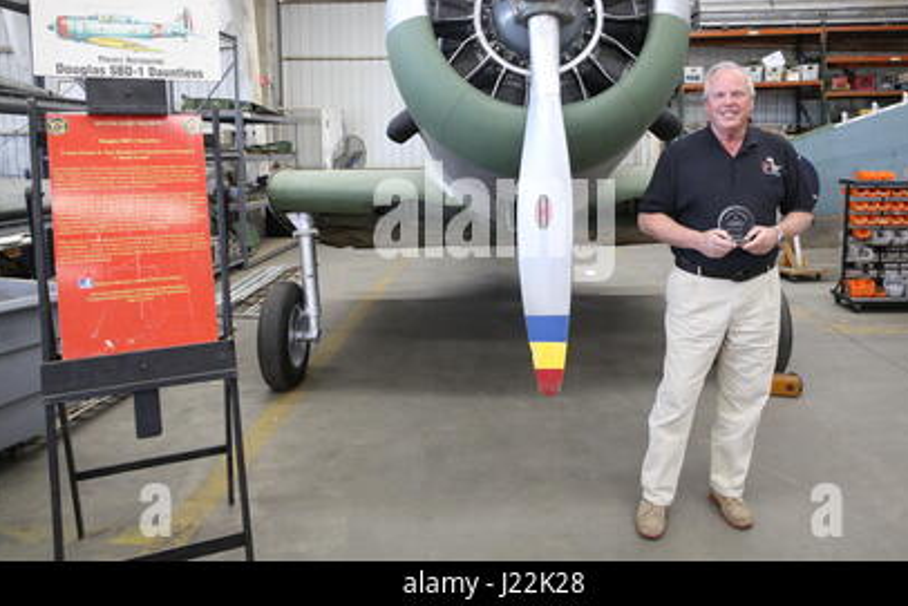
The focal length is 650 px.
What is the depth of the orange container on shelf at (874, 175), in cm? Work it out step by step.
Opposite edges: (854, 175), (895, 175)
Physical size: about 33.3 cm
Size in the image = 895 - 854 = 41 px
Depth = focal length * physical size / size in the image = 650 * 33.3 / 41 = 527.9 cm
